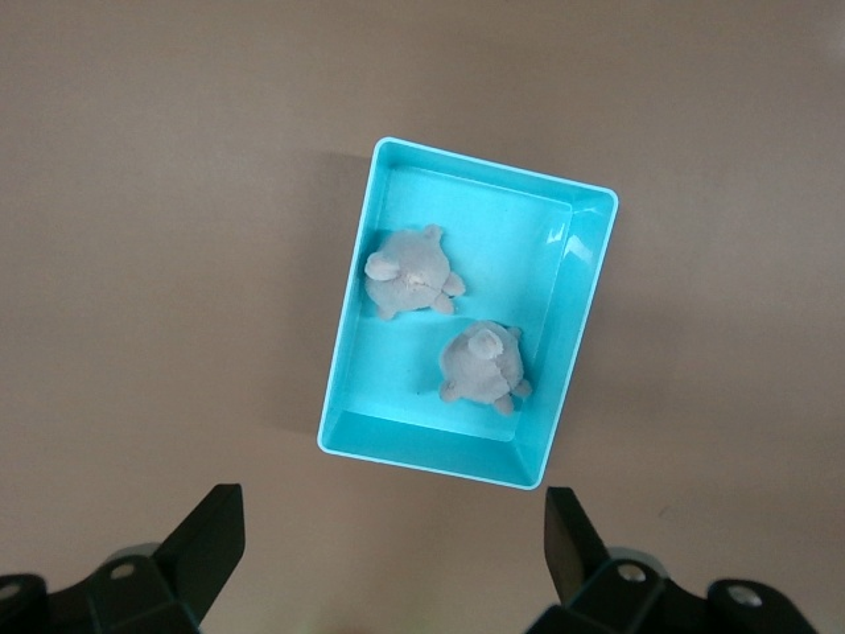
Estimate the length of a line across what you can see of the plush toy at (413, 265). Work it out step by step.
True span ≈ 8.3 cm
Opposite edges: (410, 230), (417, 308)
Span in pixels = √((417 - 410)² + (308 - 230)²) = 78 px
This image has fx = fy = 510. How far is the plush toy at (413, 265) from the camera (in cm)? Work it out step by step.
Depth = focal length · true span / span in pixels = 510 · 8.3 / 78 = 54.3 cm
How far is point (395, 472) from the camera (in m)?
0.648
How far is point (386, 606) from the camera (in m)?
0.682
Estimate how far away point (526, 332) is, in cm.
62.5
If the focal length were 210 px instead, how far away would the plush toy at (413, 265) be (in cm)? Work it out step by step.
Depth = focal length · true span / span in pixels = 210 · 8.3 / 78 = 22.3 cm
